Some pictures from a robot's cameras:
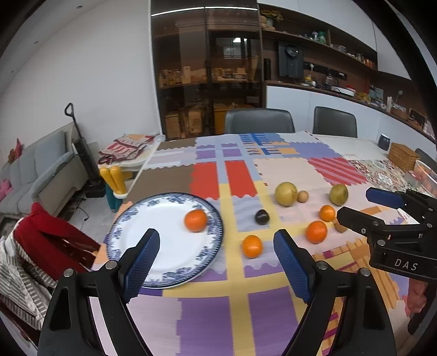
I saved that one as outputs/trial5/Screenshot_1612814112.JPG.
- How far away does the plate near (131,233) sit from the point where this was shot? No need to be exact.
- The range from the camera to the plate near (131,233) is 28 centimeters.
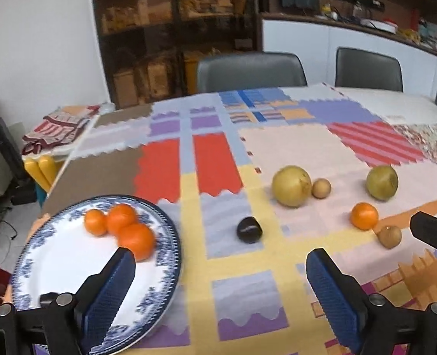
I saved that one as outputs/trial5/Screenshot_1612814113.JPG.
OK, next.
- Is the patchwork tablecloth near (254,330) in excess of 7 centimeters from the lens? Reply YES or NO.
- YES
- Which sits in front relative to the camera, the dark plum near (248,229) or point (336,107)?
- Measured from the camera, the closer of the dark plum near (248,229) and point (336,107) is the dark plum near (248,229).
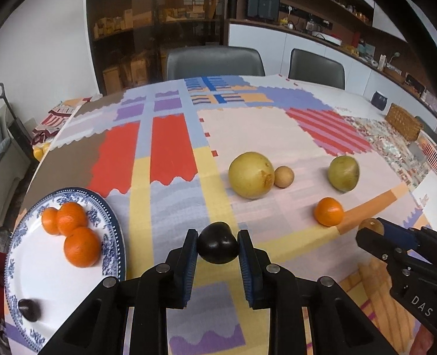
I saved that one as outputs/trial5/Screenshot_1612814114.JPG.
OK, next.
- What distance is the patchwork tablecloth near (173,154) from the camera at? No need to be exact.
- The patchwork tablecloth near (173,154) has a depth from the camera of 24 centimeters.
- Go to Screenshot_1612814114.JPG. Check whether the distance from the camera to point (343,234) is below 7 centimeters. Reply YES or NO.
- NO
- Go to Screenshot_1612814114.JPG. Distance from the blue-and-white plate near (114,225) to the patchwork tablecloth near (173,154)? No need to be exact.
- The Euclidean distance from the patchwork tablecloth near (173,154) to the blue-and-white plate near (114,225) measures 13 centimeters.
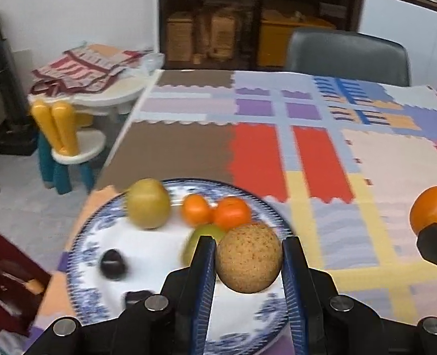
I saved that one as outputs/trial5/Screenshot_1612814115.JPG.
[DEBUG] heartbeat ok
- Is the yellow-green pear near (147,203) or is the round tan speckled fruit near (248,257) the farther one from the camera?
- Between the yellow-green pear near (147,203) and the round tan speckled fruit near (248,257), the greater distance from the camera belongs to the yellow-green pear.
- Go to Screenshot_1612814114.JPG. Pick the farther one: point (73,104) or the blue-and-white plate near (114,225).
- Out of point (73,104) and the blue-and-white plate near (114,225), the one further from the camera is point (73,104).
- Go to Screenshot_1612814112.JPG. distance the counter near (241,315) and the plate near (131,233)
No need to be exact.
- Measured point to point, the counter near (241,315) and the plate near (131,233) are 24 centimeters apart.
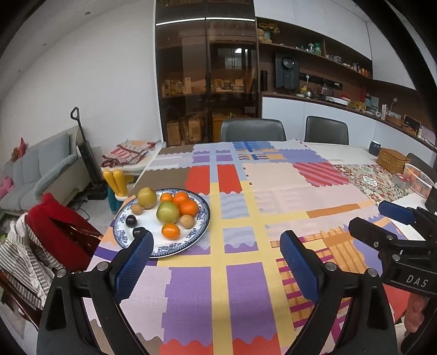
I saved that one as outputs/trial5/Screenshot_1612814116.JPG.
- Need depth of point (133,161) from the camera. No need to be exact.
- From the lens, point (133,161) is about 126 centimeters away.
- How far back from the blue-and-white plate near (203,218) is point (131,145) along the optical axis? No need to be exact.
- Along the depth axis, point (131,145) lies beyond the blue-and-white plate near (203,218) by 115 centimeters.
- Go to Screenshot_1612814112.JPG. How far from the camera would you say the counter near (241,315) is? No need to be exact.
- In camera coordinates, the counter near (241,315) has a depth of 17 centimeters.
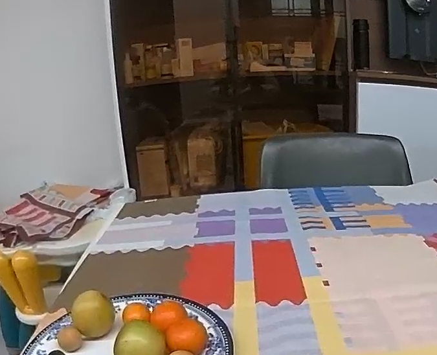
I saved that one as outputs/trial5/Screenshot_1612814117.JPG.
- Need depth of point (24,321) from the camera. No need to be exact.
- Point (24,321) lies at roughly 127 centimeters from the camera.
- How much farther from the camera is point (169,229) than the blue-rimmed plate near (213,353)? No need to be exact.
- The camera's distance to point (169,229) is greater than its distance to the blue-rimmed plate near (213,353) by 34 centimeters.
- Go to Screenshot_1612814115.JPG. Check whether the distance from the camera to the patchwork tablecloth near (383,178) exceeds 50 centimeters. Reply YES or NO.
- NO
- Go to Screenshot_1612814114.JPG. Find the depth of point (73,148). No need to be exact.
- The photo places point (73,148) at a depth of 26 centimeters.
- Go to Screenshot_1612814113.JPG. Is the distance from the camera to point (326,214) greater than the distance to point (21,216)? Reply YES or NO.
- NO
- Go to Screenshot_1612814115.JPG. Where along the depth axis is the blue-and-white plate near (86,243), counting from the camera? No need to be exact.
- From the look of it, the blue-and-white plate near (86,243) is 28 centimeters from the camera.
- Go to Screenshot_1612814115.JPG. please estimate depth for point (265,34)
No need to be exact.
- The distance from the camera to point (265,34) is 118 centimeters.
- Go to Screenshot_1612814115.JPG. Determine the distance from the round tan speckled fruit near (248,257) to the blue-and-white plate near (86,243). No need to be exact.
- Taking depth into account, the round tan speckled fruit near (248,257) and the blue-and-white plate near (86,243) are 22 centimeters apart.
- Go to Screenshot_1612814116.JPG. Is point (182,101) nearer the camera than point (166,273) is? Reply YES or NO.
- NO
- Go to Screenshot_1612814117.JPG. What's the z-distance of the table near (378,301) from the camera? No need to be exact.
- From where the picture was taken, the table near (378,301) is about 41 centimeters away.
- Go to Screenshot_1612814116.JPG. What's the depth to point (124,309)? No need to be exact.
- Point (124,309) appears at a camera distance of 17 centimeters.
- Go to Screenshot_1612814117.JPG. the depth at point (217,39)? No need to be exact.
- The distance between the lens and point (217,39) is 143 centimeters.
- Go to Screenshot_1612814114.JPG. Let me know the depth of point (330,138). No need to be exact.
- Seen from the camera, point (330,138) lies at a depth of 30 centimeters.
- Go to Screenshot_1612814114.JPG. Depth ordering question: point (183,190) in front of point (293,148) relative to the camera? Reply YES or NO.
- YES
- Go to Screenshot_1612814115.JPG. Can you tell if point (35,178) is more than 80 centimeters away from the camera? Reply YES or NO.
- YES
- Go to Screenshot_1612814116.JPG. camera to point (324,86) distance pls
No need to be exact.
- Point (324,86) lies at roughly 132 centimeters from the camera.
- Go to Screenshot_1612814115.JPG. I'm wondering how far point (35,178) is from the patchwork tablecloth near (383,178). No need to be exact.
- The real-world distance between the patchwork tablecloth near (383,178) and point (35,178) is approximately 163 centimeters.
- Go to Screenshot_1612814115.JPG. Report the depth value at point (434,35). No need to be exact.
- The distance from the camera to point (434,35) is 99 centimeters.
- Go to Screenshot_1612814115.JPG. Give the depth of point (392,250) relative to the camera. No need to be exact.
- The distance from the camera to point (392,250) is 29 centimeters.
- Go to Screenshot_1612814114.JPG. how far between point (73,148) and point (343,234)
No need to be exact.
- The estimated distance from point (343,234) to point (73,148) is 45 centimeters.
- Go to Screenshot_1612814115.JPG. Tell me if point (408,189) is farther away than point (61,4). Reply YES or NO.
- NO
